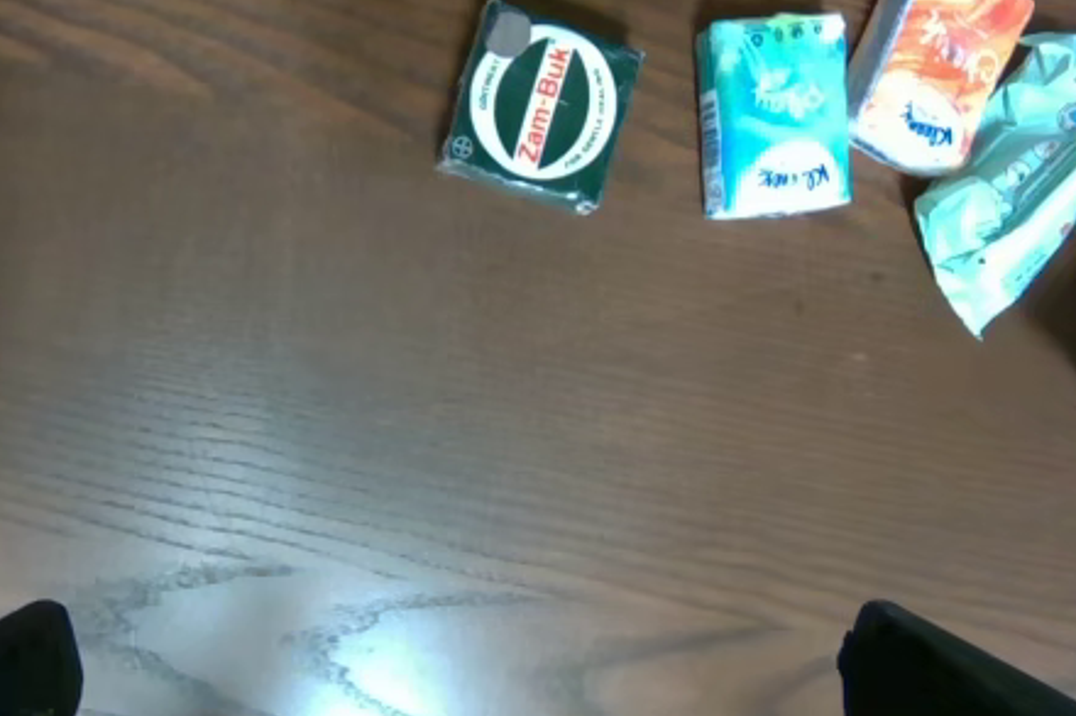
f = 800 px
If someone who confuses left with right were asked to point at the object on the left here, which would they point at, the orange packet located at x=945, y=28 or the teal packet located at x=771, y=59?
the orange packet
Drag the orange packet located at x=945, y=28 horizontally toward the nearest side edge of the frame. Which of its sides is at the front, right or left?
right
